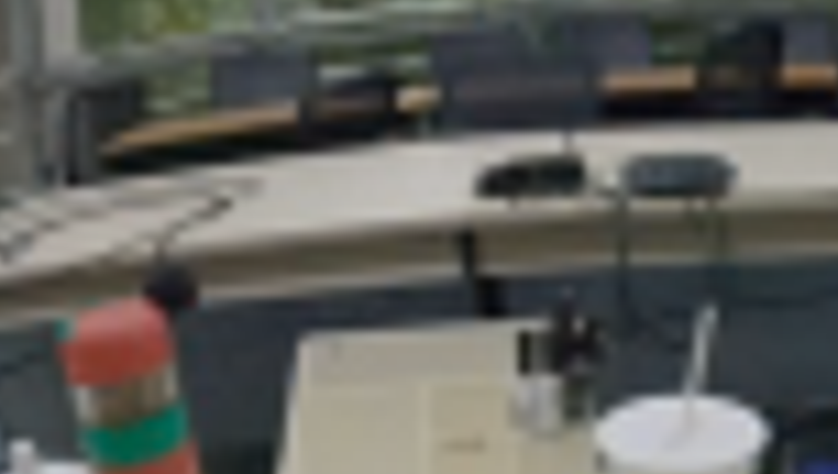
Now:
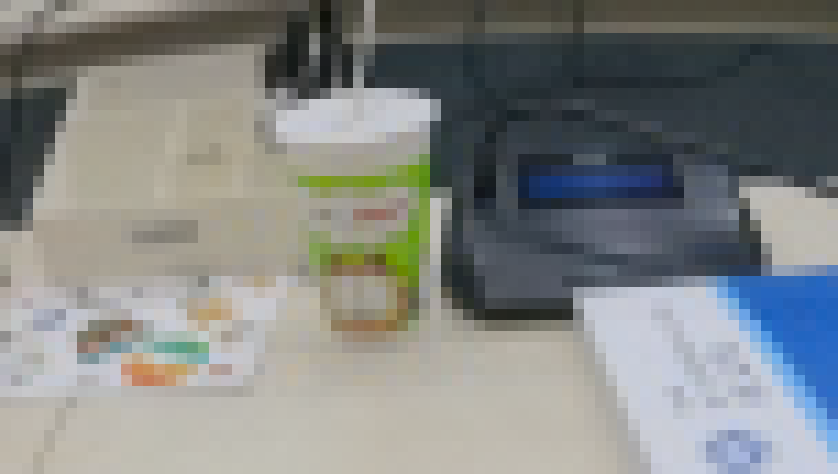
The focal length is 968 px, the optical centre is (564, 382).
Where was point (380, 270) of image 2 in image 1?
out of view
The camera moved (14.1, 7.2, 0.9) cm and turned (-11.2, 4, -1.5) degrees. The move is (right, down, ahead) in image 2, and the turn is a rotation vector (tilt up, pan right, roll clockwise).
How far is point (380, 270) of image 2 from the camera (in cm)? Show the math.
In image 1: out of view, so can't triangulate
Depth by eye ~ 53.4 cm
